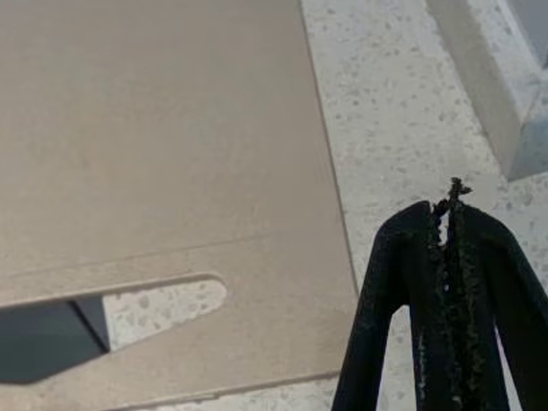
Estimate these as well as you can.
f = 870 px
Prompt: how far away is pixel x=247, y=281 from the camera in this shot
Answer in inches. Reply in plain English.
Response: Looks like 13.4 inches.

Prompt: how far away is pixel x=87, y=370 from the camera in this shot
Answer in inches. Reply in plain English.
Response: Looks like 12.9 inches.

Prompt: how far away is pixel x=186, y=233 from the camera in this shot
Answer in inches. Reply in plain English.
Response: Looks like 13.8 inches.

Prompt: how far away is pixel x=446, y=116 from the camera in this shot
Answer in inches. Reply in plain English.
Response: Looks like 14.8 inches.

Prompt: how far away is pixel x=280, y=30 from the camera in this shot
Answer in inches. Reply in plain English.
Response: Looks like 15.7 inches.

Prompt: how far away is pixel x=92, y=122 from the camera in this shot
Answer in inches. Reply in plain English.
Response: Looks like 14.9 inches.

Prompt: If I'm looking through this camera, how far away is pixel x=26, y=164, in inches? Reply in plain English.
Response: Close to 14.6 inches.

Prompt: What distance is there between pixel x=186, y=233 and pixel x=280, y=30, in inches? Reply in plain English.
Response: Estimated: 4.3 inches.

